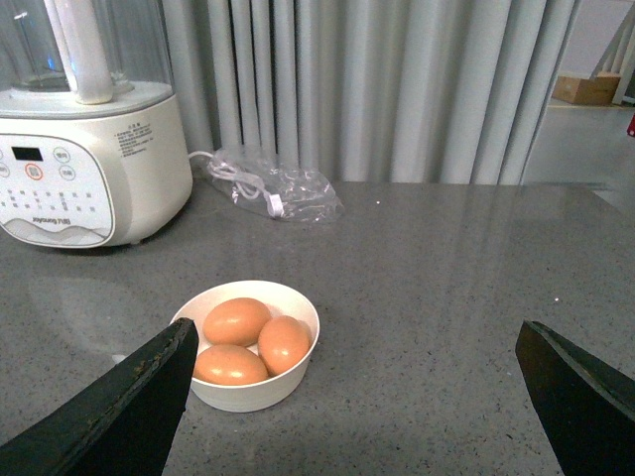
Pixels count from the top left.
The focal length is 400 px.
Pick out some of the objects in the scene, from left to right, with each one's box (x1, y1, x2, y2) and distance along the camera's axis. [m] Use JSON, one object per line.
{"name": "white bowl", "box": [172, 281, 319, 413], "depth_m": 0.356}
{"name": "white power cable", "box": [189, 151, 284, 218], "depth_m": 0.630}
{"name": "clear plastic bag", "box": [190, 146, 343, 223], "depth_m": 0.638}
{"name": "brown egg", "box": [193, 344, 268, 386], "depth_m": 0.283}
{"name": "brown egg", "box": [203, 298, 271, 346], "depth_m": 0.326}
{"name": "brown egg", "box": [258, 315, 311, 376], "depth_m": 0.304}

